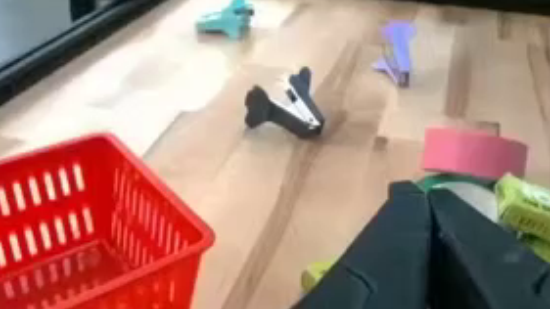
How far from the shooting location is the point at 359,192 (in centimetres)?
40.0

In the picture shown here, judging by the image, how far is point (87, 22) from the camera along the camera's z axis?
1.959 feet

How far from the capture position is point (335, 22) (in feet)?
2.118

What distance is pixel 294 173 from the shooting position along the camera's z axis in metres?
0.418

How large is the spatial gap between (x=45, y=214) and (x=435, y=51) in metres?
0.383

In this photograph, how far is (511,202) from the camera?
0.992ft

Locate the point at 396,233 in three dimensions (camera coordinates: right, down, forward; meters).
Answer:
(0.017, 0.011, 0.085)

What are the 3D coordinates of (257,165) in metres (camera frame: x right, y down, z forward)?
(-0.010, 0.006, 0.428)

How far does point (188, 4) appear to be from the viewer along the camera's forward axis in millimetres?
690

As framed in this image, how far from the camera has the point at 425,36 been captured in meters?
0.616

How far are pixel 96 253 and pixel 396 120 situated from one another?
0.770 ft

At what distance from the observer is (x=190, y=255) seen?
26.7 cm

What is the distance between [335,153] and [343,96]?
3.35 inches

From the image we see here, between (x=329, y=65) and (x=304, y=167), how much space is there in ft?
0.527

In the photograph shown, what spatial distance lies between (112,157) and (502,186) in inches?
7.76

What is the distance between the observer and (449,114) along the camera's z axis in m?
0.483

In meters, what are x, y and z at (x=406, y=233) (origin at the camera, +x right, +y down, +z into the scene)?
(0.018, 0.011, 0.085)
